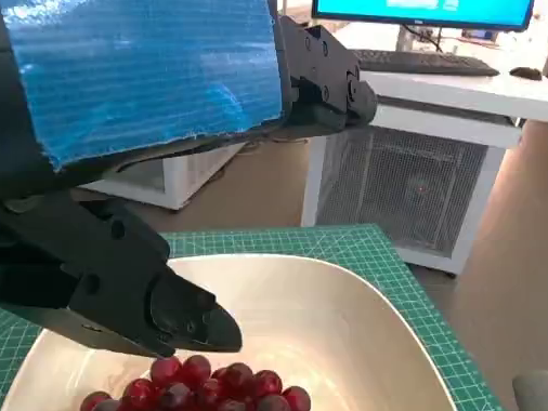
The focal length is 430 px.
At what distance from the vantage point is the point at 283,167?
2.469 meters

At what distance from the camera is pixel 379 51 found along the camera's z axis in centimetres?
126.5

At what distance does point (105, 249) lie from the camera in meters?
0.083

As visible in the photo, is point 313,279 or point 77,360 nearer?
point 77,360

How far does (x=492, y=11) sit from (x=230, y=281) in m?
1.218

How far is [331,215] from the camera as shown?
176.0 cm

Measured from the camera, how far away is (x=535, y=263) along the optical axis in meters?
1.859

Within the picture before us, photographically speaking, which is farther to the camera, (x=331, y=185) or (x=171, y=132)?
(x=331, y=185)

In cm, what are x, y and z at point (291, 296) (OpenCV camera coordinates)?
(1.4, 6.9, 32.2)

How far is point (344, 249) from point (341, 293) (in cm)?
13.7

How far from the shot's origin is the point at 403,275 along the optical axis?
16.33 inches

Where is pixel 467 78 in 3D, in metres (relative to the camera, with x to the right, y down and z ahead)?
(0.544, -0.358, 1.176)

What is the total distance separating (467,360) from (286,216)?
5.467ft

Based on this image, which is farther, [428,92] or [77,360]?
[428,92]

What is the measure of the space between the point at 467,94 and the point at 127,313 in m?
1.168

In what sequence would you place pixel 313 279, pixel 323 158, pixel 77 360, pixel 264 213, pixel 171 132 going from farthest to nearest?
pixel 264 213 > pixel 323 158 > pixel 313 279 > pixel 77 360 > pixel 171 132

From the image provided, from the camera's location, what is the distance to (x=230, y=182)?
7.343 ft

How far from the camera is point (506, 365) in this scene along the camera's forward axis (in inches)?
52.64

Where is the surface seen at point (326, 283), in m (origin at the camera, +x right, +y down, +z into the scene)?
(0.039, 0.058, 0.315)

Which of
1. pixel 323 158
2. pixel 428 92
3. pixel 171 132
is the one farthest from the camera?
pixel 323 158

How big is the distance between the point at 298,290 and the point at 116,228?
0.244m

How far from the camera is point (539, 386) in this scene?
0.700 metres
